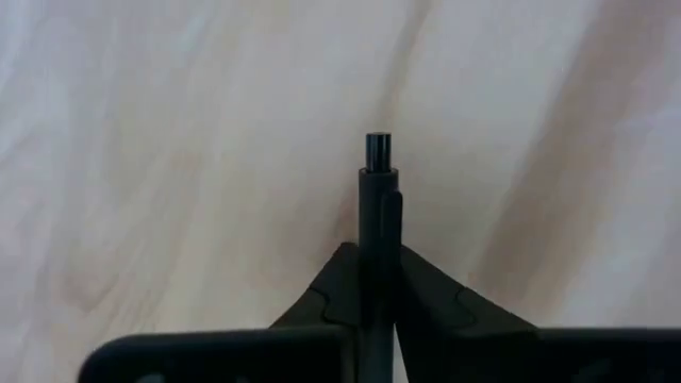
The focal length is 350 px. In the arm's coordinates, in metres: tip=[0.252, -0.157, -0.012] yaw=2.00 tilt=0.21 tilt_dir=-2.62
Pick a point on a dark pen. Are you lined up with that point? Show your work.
Dark pen: at (377, 182)
Spot straight below the gripper: (374, 249)
Gap right in the picture ≈ -0.002 m
Gap up in the picture ≈ 0.025 m
Picture right, in the arm's axes = (cos(yaw), sin(yaw)) = (cos(2.00), sin(2.00)) = (-0.416, 0.909)
Picture up, in the arm's axes = (-sin(yaw), cos(yaw)) = (-0.909, -0.416)
Move = gap right × picture right + gap up × picture up = -0.002 × (-0.416, 0.909) + 0.025 × (-0.909, -0.416) = (-0.022, -0.012) m
Target = tip + move = (0.252, -0.157) + (-0.022, -0.012) = (0.230, -0.169) m
Length of the move = √((-0.022)² + (-0.012)²) = 0.025 m
Lined up (within 0.02 m)? 0.025 ≥ 0.02, so no
